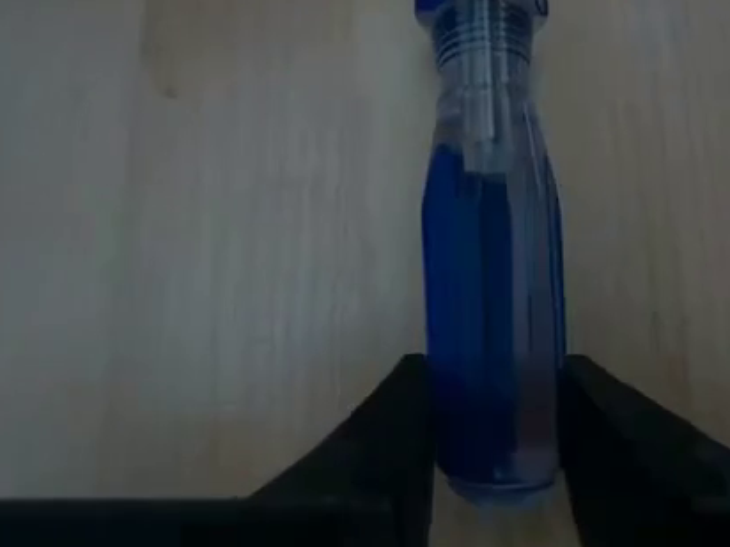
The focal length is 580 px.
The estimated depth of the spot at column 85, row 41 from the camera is 0.12 metres.
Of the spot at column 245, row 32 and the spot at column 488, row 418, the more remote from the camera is the spot at column 245, row 32.
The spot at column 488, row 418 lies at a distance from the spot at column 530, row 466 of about 0.01 metres.
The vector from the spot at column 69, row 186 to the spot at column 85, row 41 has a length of 0.03 metres.
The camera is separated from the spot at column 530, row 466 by 0.09 metres.
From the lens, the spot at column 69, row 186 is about 0.12 metres away.
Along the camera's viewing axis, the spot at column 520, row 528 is 0.10 metres out.
